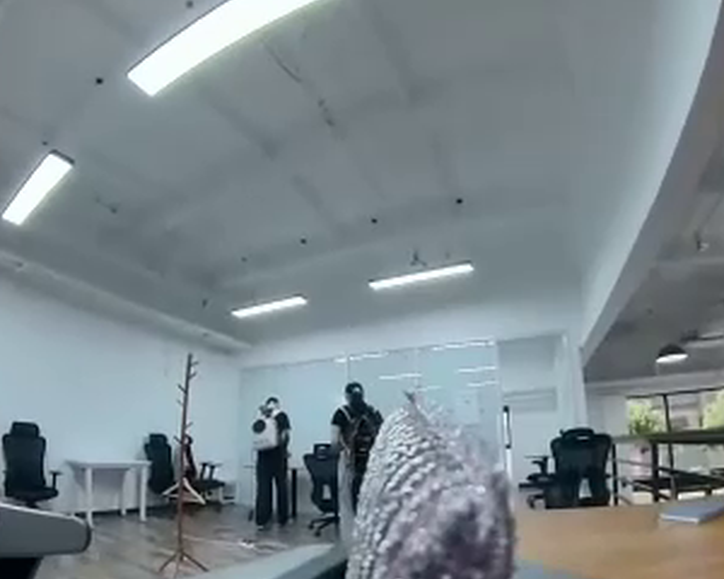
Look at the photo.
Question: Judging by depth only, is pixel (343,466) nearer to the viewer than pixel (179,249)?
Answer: Yes

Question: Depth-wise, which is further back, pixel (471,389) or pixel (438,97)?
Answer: Pixel (471,389)

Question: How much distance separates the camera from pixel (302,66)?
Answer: Roughly 2.77 m

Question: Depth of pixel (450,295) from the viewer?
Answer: Roughly 5.00 m

